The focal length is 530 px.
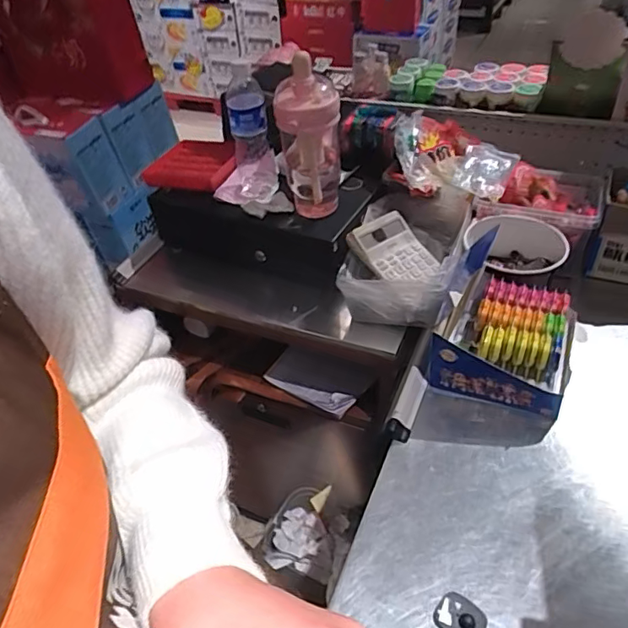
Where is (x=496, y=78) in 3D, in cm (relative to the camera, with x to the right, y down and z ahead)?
(40.7, -52.6, 117.3)

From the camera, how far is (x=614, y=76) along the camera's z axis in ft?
3.282

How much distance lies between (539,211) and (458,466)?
0.452 meters

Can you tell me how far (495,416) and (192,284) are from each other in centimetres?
63.5

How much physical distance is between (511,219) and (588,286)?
197 millimetres

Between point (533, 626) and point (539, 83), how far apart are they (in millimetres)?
1033

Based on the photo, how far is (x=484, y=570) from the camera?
0.564 metres

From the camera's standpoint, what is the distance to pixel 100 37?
1241 mm

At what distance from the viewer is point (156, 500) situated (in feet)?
0.907

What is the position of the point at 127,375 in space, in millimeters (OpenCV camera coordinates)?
(-124, 41, 350)

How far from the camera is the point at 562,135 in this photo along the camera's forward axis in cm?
109.1

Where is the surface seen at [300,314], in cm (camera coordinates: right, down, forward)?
(-2.4, 0.1, 91.0)

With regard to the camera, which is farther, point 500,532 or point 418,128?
point 418,128

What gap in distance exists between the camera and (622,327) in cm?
82.6

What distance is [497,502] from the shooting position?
2.032ft

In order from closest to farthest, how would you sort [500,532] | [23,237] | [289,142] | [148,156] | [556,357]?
1. [23,237]
2. [500,532]
3. [556,357]
4. [289,142]
5. [148,156]

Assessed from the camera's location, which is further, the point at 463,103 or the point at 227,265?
the point at 463,103

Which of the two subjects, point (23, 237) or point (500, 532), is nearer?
point (23, 237)

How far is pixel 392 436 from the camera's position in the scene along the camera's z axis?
2.293 feet

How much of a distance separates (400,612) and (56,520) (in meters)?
0.455

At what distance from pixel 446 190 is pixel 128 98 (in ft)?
2.822

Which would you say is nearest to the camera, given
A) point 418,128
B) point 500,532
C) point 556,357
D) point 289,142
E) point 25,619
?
point 25,619

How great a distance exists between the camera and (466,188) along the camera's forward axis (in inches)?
36.01
